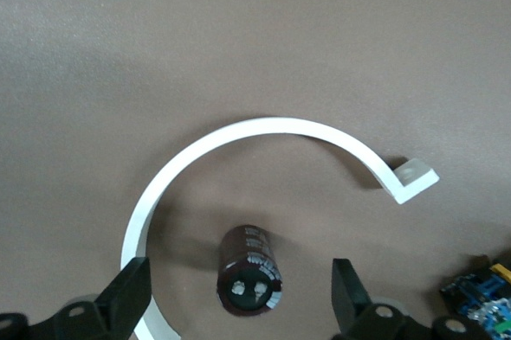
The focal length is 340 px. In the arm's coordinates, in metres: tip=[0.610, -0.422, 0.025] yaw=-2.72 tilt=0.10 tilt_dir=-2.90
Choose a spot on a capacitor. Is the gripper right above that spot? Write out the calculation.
Capacitor: pixel (249, 269)
Where the gripper would land: (241, 284)
Error right in the picture ≈ 0.003 m
Error up in the picture ≈ 0.015 m
Picture right, in the arm's axes = (cos(yaw), sin(yaw)) = (cos(-2.72), sin(-2.72)) = (-0.912, -0.409)
Picture up, in the arm's axes = (-sin(yaw), cos(yaw)) = (0.409, -0.912)
Move = error right * picture right + error up * picture up = 0.003 * (-0.912, -0.409) + 0.015 * (0.409, -0.912) = (0.003, -0.015) m
New position = tip + move = (0.610, -0.422) + (0.003, -0.015) = (0.613, -0.437) m
Length of the move = sqrt(0.003^2 + (-0.015)^2) = 0.015 m
Lined up (within 0.02 m)? 0.015 < 0.02, so yes
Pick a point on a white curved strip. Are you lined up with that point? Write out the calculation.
White curved strip: pixel (240, 131)
Where the gripper would land: (241, 284)
Error right in the picture ≈ 0.002 m
Error up in the picture ≈ 0.075 m
Picture right, in the arm's axes = (cos(yaw), sin(yaw)) = (cos(-2.72), sin(-2.72)) = (-0.912, -0.409)
Picture up, in the arm's axes = (-sin(yaw), cos(yaw)) = (0.409, -0.912)
Move = error right * picture right + error up * picture up = 0.002 * (-0.912, -0.409) + 0.075 * (0.409, -0.912) = (0.029, -0.069) m
New position = tip + move = (0.610, -0.422) + (0.029, -0.069) = (0.639, -0.491) m
Length of the move = sqrt(0.029^2 + (-0.069)^2) = 0.075 m
Lined up (within 0.02 m)? 0.075 >= 0.02, so no
